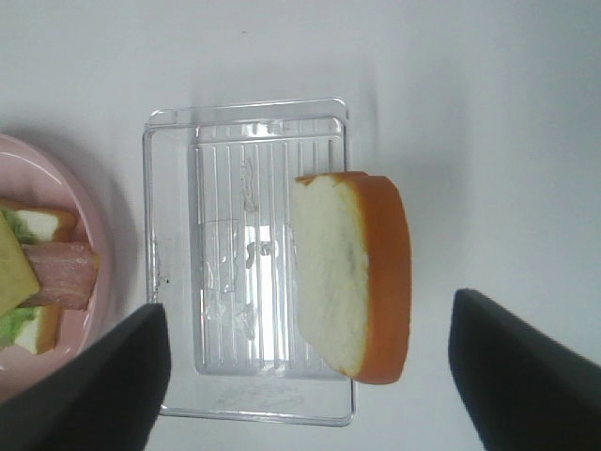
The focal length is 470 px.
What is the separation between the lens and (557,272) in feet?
0.978

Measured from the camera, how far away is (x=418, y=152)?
31.3 centimetres

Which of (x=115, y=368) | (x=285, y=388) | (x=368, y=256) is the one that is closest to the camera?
(x=115, y=368)

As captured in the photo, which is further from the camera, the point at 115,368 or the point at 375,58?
the point at 375,58

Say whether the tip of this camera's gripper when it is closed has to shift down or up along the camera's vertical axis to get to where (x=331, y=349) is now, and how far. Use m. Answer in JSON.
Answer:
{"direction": "down", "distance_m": 0.043}

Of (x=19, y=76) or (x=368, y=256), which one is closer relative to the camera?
(x=368, y=256)

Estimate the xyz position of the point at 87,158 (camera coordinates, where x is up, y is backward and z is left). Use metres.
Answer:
(0.038, -0.364, 0.164)

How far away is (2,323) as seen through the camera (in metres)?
0.354

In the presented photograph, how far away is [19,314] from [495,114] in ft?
1.195

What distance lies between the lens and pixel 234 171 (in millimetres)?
339

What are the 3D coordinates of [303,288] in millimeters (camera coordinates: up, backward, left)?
(-52, -300, -2)

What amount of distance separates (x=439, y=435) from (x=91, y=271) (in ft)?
0.851

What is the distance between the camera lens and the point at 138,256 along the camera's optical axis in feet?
1.179

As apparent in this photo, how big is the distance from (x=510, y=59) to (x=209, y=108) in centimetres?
20.3

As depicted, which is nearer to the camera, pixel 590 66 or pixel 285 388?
pixel 590 66

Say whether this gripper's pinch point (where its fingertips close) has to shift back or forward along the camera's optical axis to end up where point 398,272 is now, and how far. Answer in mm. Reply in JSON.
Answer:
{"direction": "forward", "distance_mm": 74}

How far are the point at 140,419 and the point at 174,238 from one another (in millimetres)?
257

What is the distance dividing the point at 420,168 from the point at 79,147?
0.842 feet

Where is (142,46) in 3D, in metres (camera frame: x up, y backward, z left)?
(0.119, -0.350, 0.117)

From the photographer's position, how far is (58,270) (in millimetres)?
332

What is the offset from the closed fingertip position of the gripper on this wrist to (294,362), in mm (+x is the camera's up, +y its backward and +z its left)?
(-79, -214, 5)

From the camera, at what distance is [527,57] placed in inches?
11.74

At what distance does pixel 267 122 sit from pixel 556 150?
7.45 inches

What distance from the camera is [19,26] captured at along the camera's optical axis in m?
0.370

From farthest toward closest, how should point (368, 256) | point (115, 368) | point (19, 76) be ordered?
point (19, 76), point (368, 256), point (115, 368)

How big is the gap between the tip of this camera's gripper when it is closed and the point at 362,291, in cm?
8.7

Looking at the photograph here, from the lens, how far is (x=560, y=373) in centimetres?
7.9
